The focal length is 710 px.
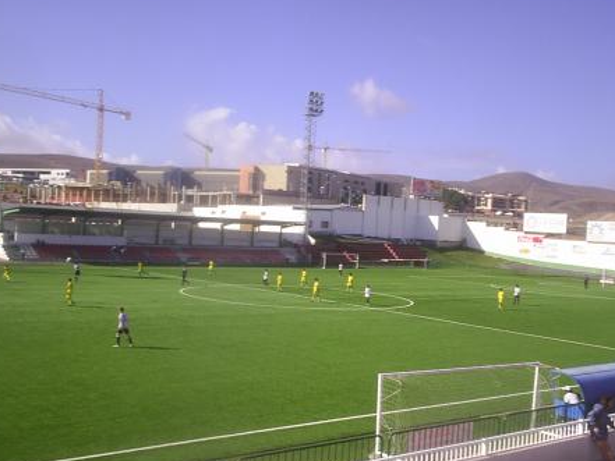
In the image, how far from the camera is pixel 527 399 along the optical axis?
53.7 ft

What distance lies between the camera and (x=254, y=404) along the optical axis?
17344 millimetres

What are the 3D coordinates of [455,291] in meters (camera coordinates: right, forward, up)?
(10.77, 51.85, -4.48)

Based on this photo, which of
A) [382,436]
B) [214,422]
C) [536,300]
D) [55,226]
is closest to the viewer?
[382,436]

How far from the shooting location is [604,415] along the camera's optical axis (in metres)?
12.7

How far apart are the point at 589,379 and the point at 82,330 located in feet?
60.2

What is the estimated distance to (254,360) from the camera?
903 inches

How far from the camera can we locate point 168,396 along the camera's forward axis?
17749 mm

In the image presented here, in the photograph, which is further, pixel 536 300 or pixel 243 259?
pixel 243 259

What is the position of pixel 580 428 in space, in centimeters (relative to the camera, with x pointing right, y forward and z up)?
(505, 1308, -366)

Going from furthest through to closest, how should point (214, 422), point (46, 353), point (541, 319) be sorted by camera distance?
point (541, 319) → point (46, 353) → point (214, 422)

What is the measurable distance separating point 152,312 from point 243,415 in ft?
57.2

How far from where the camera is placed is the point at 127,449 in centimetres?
1354

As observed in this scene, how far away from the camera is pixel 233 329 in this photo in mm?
29205

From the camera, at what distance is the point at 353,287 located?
1993 inches

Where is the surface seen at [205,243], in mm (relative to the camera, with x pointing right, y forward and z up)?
(-10770, 75606, -1348)

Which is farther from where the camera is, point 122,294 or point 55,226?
point 55,226

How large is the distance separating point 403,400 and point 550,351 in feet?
48.7

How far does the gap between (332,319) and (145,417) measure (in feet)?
60.7

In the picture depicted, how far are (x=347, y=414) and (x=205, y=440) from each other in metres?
4.02

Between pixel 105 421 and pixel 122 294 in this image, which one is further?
pixel 122 294

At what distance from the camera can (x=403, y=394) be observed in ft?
48.2

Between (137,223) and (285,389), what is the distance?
185 ft
